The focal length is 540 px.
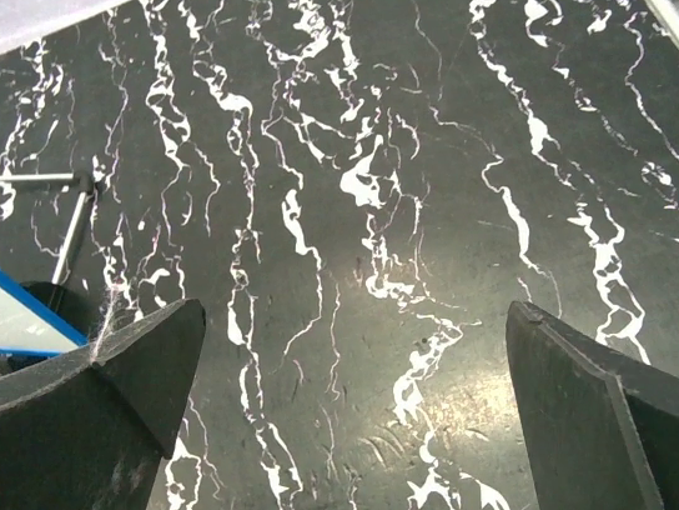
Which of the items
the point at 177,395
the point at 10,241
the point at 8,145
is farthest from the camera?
the point at 8,145

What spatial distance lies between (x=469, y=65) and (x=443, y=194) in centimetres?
10.8

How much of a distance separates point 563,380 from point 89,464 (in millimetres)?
86

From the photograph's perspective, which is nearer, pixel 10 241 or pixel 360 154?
pixel 360 154

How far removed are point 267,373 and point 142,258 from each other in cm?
13.9

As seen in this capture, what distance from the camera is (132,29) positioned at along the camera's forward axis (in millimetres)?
516

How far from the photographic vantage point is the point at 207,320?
1.231ft

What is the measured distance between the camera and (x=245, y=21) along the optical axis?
0.477 metres

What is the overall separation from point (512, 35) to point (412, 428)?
0.287 m

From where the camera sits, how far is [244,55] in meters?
0.461

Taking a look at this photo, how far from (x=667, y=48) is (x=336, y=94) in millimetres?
236

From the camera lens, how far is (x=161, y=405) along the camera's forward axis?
12.4 cm

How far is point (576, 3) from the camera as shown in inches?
15.14

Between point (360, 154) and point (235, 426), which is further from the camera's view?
point (360, 154)

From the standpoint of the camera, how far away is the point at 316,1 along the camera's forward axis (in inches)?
18.14

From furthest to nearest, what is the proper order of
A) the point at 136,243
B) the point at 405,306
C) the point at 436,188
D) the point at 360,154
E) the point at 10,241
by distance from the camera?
the point at 10,241, the point at 136,243, the point at 360,154, the point at 436,188, the point at 405,306

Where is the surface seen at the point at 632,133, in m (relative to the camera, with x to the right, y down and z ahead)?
(0.190, -0.079, 0.335)

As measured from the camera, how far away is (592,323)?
0.300 m

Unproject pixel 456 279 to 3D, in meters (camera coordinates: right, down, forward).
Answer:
(0.073, 0.015, 0.334)

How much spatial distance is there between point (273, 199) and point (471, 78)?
168mm

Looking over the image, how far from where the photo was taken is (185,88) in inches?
18.37

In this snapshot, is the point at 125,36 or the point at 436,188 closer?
the point at 436,188

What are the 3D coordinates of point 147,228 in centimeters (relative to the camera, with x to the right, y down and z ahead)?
(-14.5, -2.0, 42.1)
